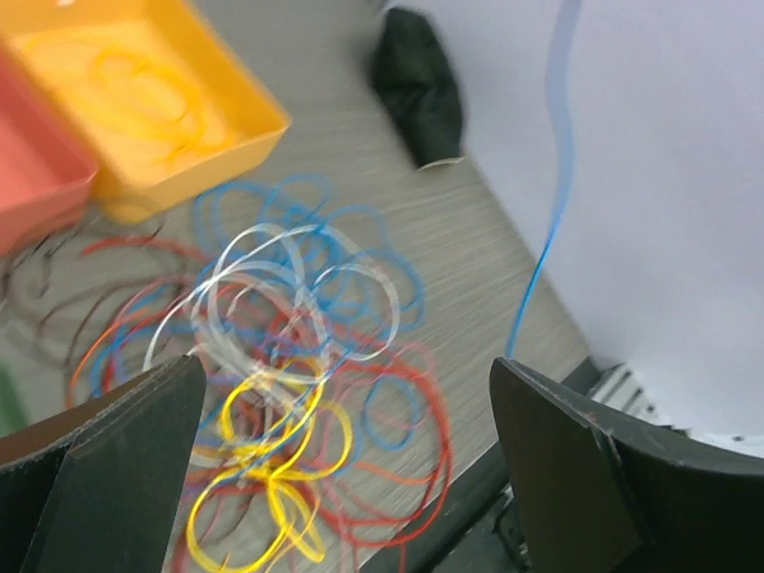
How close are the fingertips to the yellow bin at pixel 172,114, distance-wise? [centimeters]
About 42.3 centimeters from the yellow bin at pixel 172,114.
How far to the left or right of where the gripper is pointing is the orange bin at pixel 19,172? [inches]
Something like 9.7 inches left.
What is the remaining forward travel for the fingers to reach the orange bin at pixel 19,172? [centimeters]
23.4 centimeters ahead.
